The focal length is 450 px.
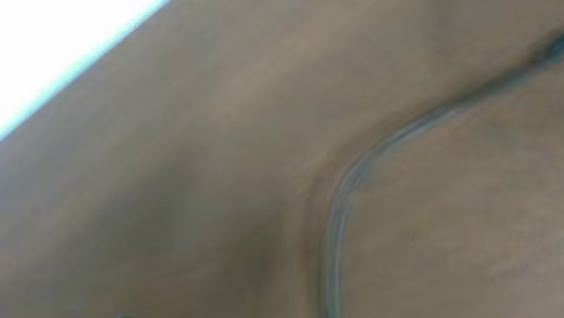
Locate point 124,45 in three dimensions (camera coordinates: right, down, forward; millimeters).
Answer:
(-138, -100, 414)

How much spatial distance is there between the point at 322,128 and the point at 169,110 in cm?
13.5

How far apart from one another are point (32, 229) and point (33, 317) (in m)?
0.07

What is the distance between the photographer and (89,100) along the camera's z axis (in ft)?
1.36

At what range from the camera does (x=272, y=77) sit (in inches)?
12.95

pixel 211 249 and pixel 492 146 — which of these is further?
pixel 211 249

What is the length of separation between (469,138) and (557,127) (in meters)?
0.05

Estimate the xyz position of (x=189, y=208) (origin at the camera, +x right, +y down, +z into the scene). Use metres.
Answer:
(-0.066, 0.036, 0.331)

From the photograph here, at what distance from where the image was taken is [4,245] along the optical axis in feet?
1.36

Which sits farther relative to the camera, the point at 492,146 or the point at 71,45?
the point at 71,45

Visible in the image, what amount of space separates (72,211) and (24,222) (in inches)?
2.32

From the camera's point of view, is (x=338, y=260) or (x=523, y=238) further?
(x=338, y=260)

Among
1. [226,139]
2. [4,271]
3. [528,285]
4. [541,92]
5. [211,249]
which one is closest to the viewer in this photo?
[528,285]

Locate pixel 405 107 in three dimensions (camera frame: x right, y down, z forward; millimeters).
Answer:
(77, -32, 275)

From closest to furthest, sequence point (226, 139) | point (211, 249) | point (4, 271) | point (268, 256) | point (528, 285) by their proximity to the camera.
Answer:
point (528, 285) < point (268, 256) < point (211, 249) < point (226, 139) < point (4, 271)

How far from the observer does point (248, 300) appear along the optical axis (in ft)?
0.94

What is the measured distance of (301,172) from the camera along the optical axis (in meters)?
0.30

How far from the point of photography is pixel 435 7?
284mm

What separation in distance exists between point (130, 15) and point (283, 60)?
6.66 inches

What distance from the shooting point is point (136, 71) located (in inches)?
15.62

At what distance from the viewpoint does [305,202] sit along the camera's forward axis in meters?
0.29

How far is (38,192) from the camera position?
41.2 centimetres

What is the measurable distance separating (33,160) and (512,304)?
0.41 meters
